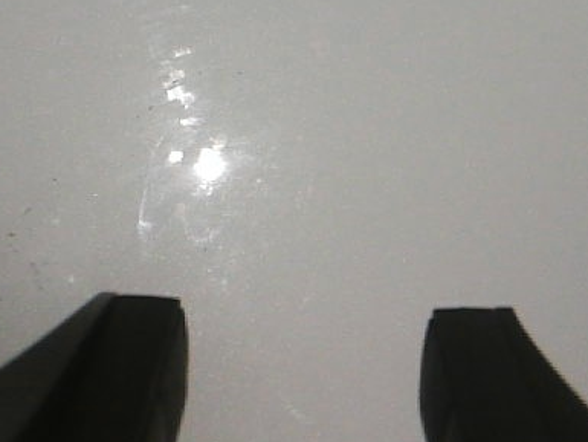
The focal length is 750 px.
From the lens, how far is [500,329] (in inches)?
4.23

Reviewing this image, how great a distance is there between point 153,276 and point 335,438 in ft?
0.32

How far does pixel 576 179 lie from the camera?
0.34 m

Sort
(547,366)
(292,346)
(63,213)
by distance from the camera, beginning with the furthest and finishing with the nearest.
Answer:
(63,213)
(292,346)
(547,366)

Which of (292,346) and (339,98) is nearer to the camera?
(292,346)

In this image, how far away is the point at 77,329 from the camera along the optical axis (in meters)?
0.10

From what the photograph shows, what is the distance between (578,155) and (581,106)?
0.093ft

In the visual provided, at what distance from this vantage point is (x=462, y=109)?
353 millimetres

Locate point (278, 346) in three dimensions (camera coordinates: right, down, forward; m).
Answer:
(-0.006, 0.049, 0.299)

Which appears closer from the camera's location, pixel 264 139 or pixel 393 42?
pixel 264 139

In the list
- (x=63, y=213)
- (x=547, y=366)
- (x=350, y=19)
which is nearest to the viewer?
(x=547, y=366)

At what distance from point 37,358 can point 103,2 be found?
30.9 cm

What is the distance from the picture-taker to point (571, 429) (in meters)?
0.09

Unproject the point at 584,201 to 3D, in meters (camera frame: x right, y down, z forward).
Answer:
(0.131, -0.009, 0.334)

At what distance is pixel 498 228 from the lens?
326 millimetres

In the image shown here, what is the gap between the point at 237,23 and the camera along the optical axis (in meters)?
0.37

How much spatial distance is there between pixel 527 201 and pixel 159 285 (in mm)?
165

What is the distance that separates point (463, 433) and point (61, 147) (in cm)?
28.1

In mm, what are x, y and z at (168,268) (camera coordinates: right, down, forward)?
(-51, 19, 312)

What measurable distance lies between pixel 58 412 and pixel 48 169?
0.26 meters

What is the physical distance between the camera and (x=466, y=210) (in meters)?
0.33

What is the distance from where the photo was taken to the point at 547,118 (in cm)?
35.3

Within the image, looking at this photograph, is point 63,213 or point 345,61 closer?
point 63,213
